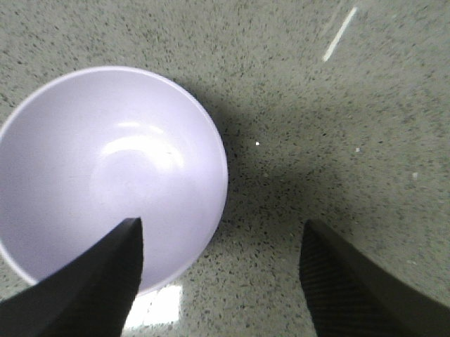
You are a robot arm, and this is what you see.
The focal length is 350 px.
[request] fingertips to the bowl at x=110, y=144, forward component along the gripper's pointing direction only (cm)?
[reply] Roughly 13.1 cm.
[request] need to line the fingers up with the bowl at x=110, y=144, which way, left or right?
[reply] Left.
